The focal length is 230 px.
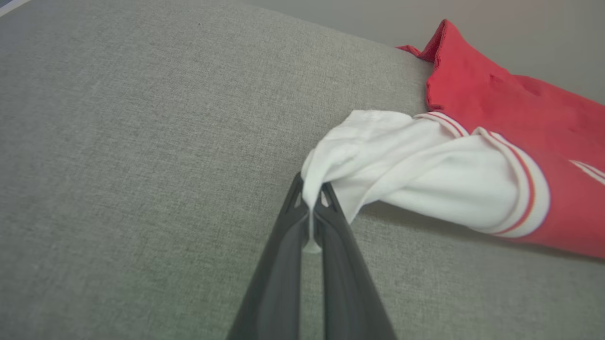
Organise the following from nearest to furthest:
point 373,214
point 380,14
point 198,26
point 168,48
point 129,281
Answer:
point 129,281 < point 373,214 < point 168,48 < point 198,26 < point 380,14

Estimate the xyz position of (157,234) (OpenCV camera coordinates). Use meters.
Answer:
(-0.070, 0.036, 0.110)

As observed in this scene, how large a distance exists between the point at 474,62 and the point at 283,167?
227 millimetres

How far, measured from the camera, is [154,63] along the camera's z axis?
0.16 metres

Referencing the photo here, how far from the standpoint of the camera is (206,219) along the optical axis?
11.7 centimetres

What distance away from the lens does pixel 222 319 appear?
0.10 meters

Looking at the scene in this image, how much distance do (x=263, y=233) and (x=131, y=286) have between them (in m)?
0.06

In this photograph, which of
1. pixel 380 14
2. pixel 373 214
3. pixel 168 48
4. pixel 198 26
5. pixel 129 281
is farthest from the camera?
pixel 380 14

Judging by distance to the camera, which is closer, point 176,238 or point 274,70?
point 176,238

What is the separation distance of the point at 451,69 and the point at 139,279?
28.0 cm

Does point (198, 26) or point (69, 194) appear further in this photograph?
point (198, 26)

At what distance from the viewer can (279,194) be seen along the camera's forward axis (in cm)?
13.0

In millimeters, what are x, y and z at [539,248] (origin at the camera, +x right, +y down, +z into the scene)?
(157, 57, 144)

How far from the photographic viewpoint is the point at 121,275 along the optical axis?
0.328ft

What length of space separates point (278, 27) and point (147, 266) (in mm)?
213

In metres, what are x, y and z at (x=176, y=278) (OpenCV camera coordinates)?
(-0.057, 0.054, 0.103)

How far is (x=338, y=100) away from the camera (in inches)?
6.90

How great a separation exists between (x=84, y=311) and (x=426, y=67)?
30.1 centimetres

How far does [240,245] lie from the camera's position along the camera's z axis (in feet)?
0.38

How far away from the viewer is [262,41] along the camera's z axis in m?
0.20

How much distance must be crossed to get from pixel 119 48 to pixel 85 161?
98mm

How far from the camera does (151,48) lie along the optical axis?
17.1 centimetres
